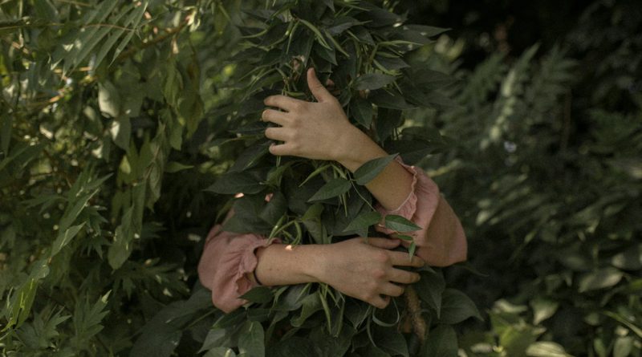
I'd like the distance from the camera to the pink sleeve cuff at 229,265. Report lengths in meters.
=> 2.275 meters
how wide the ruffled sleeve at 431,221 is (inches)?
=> 5.6 inches
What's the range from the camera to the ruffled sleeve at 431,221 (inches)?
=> 87.4 inches
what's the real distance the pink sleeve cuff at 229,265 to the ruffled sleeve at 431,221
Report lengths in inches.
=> 16.9 inches
